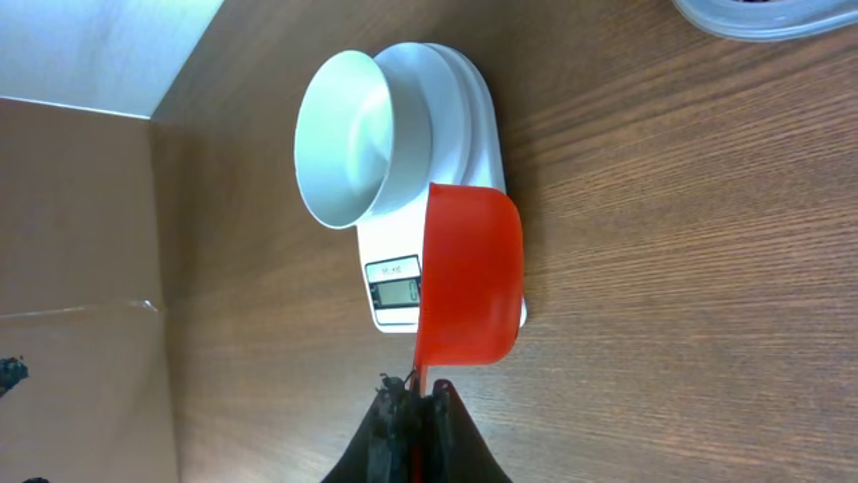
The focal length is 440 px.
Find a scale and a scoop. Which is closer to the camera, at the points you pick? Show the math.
Scale: pixel (477, 134), depth: about 29.1 cm
Scoop: pixel (468, 274), depth: about 9.6 cm
Compare the depths: 9.6 < 29.1
Closer to the camera: scoop
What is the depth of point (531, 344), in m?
0.294
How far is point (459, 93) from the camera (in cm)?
28.8
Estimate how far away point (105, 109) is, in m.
0.911
